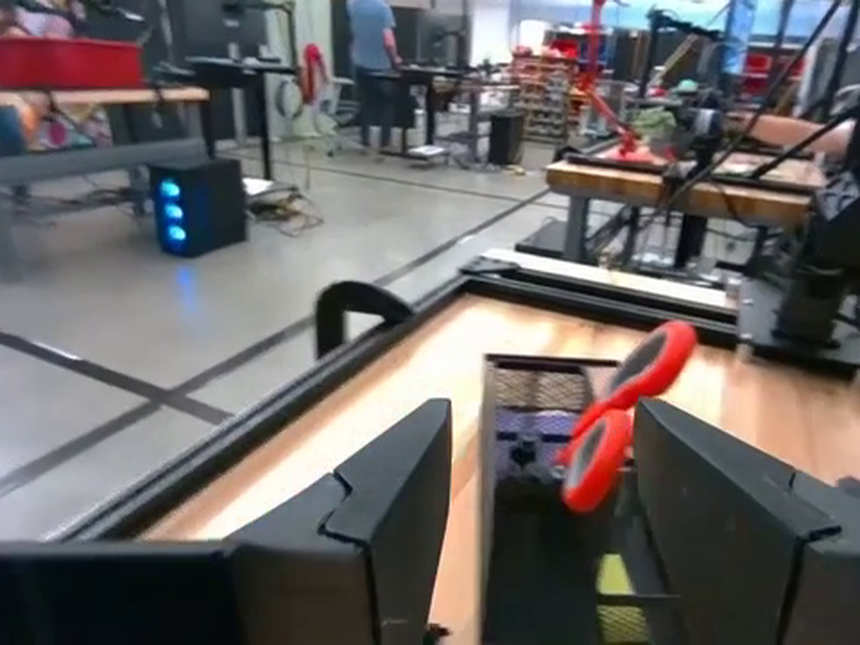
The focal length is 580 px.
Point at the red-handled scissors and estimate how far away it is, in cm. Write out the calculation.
Pixel: (592, 457)
Edge pixels: (566, 501), (673, 322)
Span in the image = sqrt((673 - 566)^2 + (501 - 322)^2) = 209 px
Real span ≈ 7.7 cm
Distance from the camera = focal length * real span / span in the image = 580 * 7.7 / 209 = 21.4 cm
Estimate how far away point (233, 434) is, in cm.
38.2
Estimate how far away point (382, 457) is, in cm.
7.9
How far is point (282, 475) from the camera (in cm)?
37.2
